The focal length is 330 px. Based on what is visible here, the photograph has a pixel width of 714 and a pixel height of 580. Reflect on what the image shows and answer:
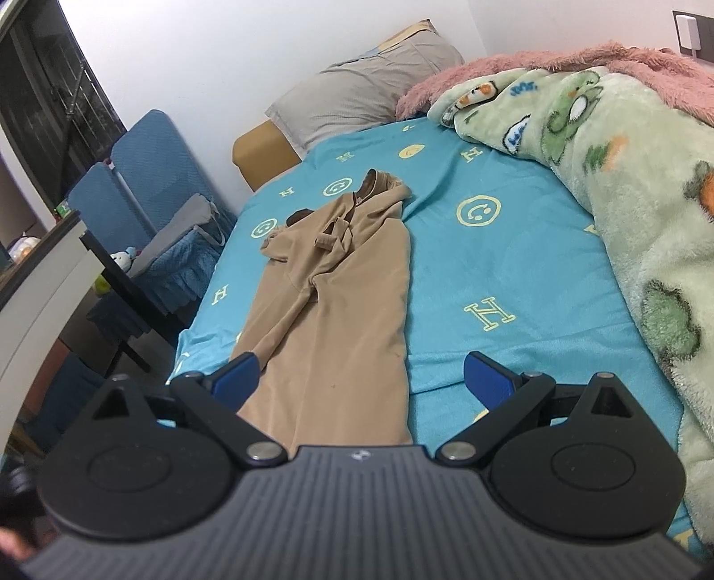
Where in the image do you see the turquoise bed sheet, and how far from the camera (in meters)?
(499,268), 0.389 meters

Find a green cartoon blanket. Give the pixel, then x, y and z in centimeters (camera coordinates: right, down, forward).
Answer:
[633, 188], at (23.7, -7.8, 21.2)

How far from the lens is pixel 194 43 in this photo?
0.938 meters

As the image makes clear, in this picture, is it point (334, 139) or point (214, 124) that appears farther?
point (214, 124)

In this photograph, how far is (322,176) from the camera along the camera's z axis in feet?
2.803

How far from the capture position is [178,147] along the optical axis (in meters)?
1.168

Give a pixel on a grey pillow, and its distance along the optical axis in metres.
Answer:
(361,98), 0.954 metres

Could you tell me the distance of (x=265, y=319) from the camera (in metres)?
0.435

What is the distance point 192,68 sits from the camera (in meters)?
1.001

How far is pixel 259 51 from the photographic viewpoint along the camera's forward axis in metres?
1.004

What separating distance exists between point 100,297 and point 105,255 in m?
0.522

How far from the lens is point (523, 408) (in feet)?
0.227

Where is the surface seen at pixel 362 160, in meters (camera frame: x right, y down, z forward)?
(-0.003, -0.303, 0.827)

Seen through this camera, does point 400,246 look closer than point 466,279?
No

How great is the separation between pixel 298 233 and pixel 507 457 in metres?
0.529

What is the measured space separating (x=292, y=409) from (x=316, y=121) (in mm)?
921

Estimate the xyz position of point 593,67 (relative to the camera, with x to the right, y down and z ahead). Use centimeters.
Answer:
(37.6, -34.3, 36.2)

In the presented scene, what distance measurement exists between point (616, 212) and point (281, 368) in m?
0.399

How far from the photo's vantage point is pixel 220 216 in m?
1.247

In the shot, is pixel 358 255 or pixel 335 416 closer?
pixel 335 416
